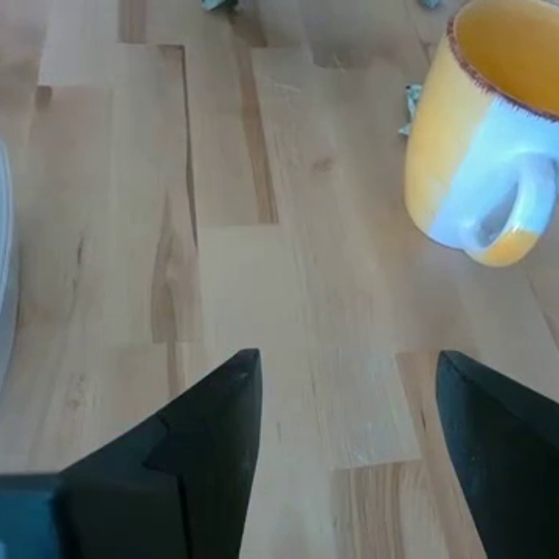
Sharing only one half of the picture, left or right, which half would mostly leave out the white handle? Left
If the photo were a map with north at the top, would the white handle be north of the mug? No
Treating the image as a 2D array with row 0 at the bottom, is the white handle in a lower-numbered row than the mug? Yes
